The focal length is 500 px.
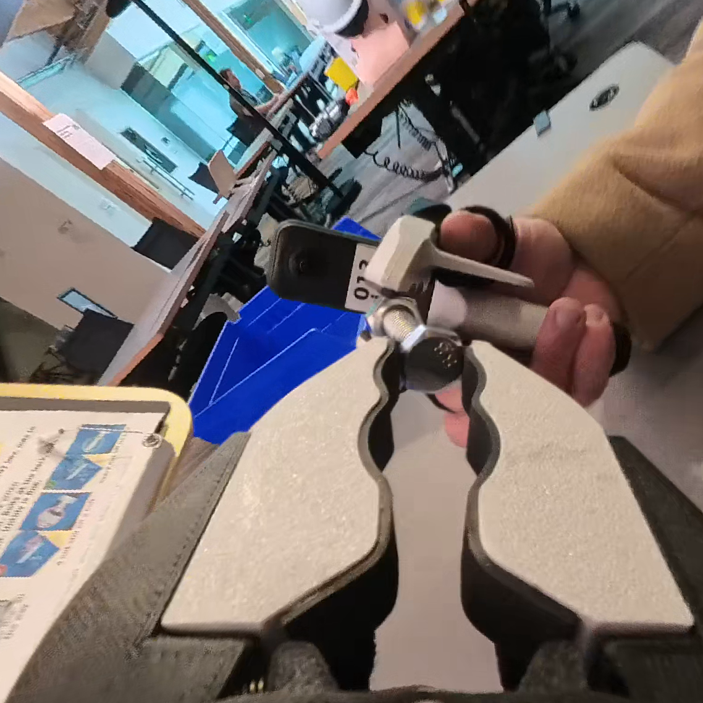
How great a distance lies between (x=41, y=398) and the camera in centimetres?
46.3

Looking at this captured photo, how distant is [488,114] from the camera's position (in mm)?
2448

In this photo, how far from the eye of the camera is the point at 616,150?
277 mm

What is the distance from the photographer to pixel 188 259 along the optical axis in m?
3.26

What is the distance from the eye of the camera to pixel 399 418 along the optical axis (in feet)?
1.58

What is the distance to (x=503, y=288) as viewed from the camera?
0.808 feet

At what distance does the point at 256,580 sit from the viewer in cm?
6.9
